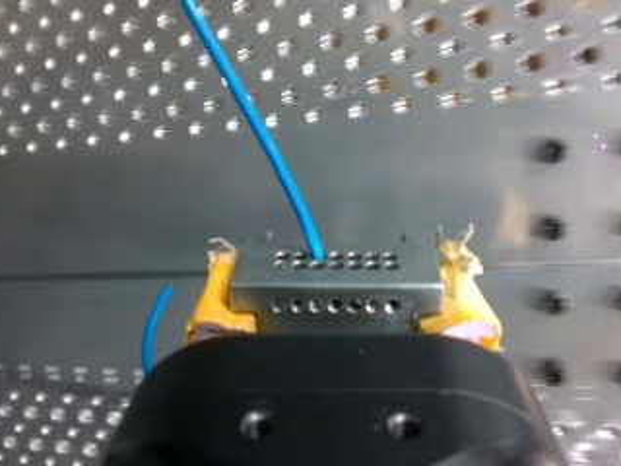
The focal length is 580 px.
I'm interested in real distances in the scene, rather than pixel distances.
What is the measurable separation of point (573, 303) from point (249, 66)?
0.173 meters

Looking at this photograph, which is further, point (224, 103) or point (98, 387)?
point (98, 387)

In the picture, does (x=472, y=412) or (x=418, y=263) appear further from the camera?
(x=418, y=263)

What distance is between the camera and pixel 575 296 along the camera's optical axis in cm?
23.1

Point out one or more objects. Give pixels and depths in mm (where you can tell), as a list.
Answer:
- connector [332,286]: 117 mm
- cable [253,115]
- table [565,185]: 226 mm

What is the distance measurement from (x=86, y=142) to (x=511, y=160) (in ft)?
0.682

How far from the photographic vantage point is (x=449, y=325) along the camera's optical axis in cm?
11.5

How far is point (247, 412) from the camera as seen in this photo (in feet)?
0.247

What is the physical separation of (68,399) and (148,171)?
142 mm

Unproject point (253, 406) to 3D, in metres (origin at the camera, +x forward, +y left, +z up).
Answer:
(0.076, 0.007, -0.023)

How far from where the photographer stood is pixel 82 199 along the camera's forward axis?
0.309 m

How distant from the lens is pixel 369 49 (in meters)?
0.245

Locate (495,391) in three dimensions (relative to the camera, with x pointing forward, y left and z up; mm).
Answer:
(78, -25, -22)

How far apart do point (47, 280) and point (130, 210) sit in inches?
2.75

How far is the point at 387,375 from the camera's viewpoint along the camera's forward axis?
80 millimetres

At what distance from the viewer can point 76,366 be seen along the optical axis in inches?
12.91

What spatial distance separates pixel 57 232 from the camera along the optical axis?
318 millimetres

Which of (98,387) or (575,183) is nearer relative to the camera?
(575,183)
